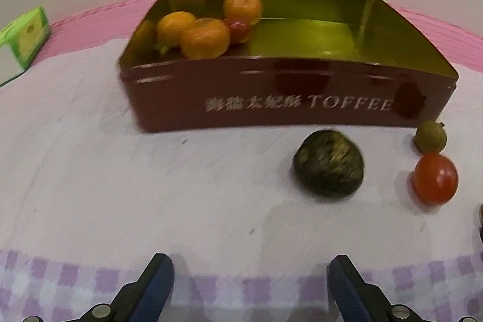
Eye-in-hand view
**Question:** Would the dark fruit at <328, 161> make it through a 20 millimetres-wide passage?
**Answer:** No.

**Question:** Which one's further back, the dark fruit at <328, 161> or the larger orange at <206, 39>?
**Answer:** larger orange

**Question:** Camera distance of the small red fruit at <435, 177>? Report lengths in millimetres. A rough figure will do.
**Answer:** 123

